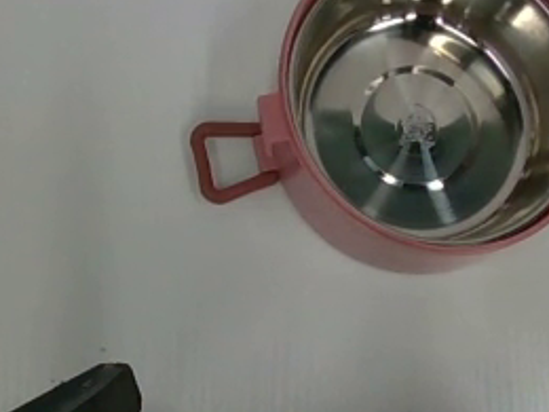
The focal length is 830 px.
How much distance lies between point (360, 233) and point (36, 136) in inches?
6.29

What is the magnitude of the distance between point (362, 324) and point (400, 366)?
2.7cm

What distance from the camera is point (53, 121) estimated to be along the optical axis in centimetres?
40.3

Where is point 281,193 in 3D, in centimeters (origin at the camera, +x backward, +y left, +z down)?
(-40.2, -0.4, -0.6)

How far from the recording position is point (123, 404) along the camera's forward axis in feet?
0.472

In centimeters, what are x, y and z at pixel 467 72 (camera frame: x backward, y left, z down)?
(-40.9, -9.6, -6.6)

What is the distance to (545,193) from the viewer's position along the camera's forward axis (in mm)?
358

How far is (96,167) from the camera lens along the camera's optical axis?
400 millimetres

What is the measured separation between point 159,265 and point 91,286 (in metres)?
0.032

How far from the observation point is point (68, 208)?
395 mm

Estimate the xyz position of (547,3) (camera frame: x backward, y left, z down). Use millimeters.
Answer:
(-367, -123, -91)

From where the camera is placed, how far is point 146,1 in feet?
1.373

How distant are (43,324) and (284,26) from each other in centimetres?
18.4

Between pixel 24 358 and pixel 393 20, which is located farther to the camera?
pixel 393 20

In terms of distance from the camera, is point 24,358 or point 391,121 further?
point 391,121

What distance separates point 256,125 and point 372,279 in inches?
3.66

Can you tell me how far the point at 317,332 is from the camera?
389 millimetres

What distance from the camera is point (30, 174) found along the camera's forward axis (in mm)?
398

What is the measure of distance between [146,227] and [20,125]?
75 millimetres

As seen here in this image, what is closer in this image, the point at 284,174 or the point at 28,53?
the point at 284,174

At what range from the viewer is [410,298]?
39.5 centimetres
